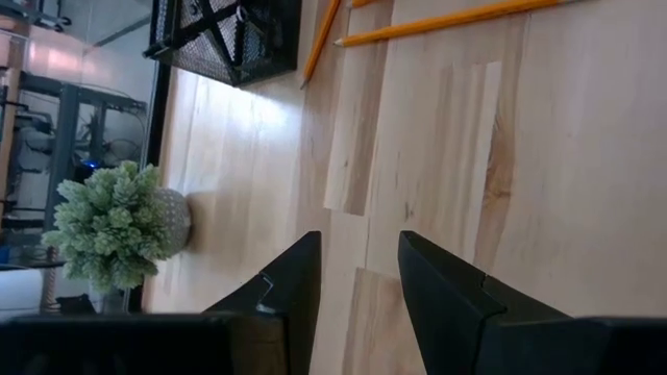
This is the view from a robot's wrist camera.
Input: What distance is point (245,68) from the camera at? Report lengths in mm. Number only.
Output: 343
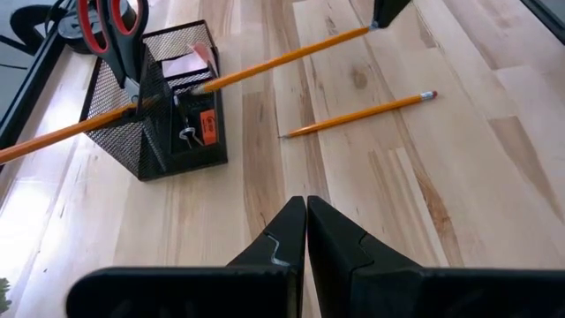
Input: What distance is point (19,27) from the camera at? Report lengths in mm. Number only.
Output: 507
